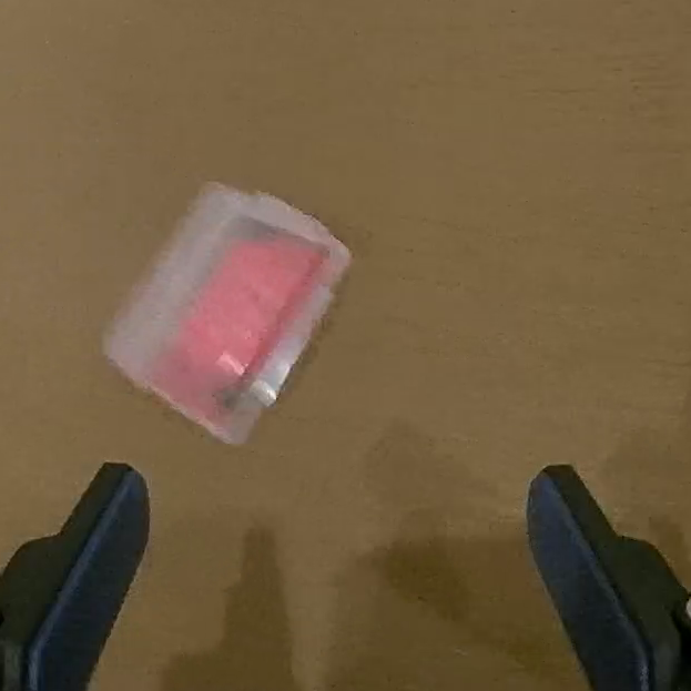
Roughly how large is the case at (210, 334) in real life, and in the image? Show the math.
True size ≈ 8.0 cm
Opposite edges: (165, 404), (293, 208)
Size in pixels = √((293 - 165)² + (404 - 208)²) = 234 px
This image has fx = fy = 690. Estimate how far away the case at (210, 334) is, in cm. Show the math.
Depth = focal length · true size / size in pixels = 690 · 8.0 / 234 = 23.6 cm
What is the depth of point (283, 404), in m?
0.208
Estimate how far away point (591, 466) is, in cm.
17.1
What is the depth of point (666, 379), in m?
0.175
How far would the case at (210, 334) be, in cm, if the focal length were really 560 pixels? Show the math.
Depth = focal length · true size / size in pixels = 560 · 8.0 / 234 = 19.1 cm
